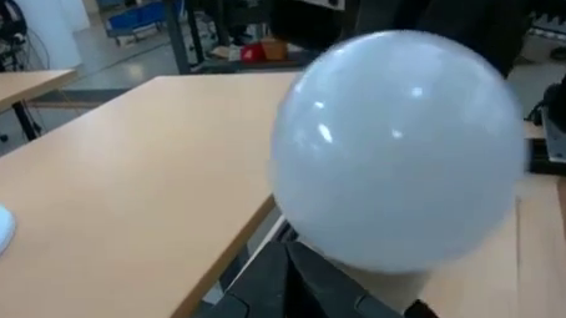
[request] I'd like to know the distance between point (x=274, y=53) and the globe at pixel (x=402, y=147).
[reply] Approximately 2.74 metres
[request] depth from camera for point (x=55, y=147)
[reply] Approximately 0.92 metres
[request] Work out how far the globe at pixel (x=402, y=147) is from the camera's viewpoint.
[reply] Approximately 0.12 metres
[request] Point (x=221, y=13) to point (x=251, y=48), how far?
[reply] Approximately 0.46 metres
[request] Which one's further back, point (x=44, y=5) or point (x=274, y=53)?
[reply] Point (x=44, y=5)
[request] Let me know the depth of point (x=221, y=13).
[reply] Approximately 3.08 metres
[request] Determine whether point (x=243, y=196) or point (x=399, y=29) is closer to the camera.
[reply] Point (x=399, y=29)
